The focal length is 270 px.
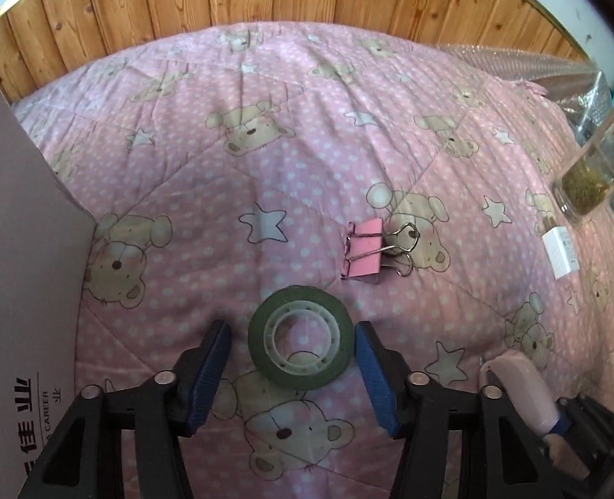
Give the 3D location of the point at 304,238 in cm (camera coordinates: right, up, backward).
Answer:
(-0.1, 0.6, -14.2)

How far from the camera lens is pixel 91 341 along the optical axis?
0.336 ft

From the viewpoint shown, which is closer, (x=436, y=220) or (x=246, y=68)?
(x=436, y=220)

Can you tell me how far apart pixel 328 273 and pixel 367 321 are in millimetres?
32

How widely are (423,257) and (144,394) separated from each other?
0.493 ft

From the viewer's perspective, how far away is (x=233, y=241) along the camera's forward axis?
0.14 m

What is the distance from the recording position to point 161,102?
0.613 ft

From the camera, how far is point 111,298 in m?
0.12

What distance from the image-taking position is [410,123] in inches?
7.96

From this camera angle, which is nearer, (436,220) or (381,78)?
(436,220)

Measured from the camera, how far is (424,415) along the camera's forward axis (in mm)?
58

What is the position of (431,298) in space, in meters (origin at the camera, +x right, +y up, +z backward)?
(0.070, -0.027, -0.136)

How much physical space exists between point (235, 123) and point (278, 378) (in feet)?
0.56

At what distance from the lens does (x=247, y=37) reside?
0.25 metres

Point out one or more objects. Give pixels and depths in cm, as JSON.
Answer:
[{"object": "bed", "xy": [302, 112], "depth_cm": 19.0}, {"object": "green tape roll", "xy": [300, 343], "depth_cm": 11.9}]

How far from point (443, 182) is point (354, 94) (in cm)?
11.3

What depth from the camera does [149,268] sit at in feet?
0.41

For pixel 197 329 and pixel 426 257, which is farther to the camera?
pixel 426 257
